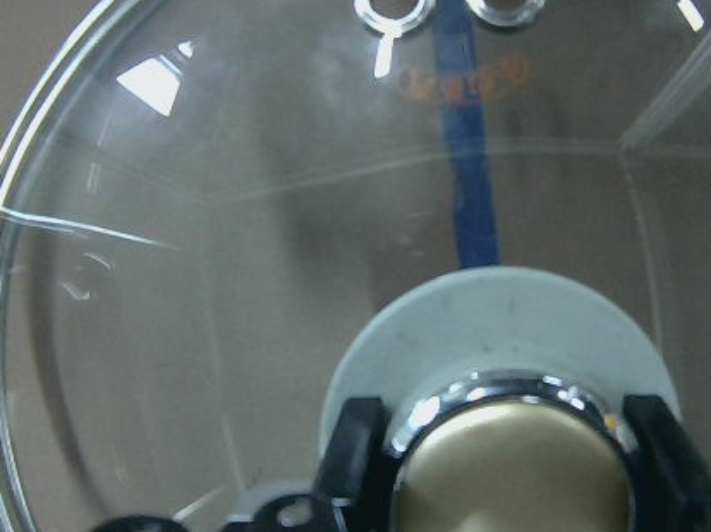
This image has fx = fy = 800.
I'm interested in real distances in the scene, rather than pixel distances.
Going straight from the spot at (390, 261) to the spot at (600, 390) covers 77 millimetres.
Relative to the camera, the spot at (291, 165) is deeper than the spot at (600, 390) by 61 millimetres.
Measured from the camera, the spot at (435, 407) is 136 millimetres away.
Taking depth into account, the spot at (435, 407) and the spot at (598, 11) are 115 millimetres apart.
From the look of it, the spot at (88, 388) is 223 millimetres from the camera.
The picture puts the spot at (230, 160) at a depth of 210 millimetres.
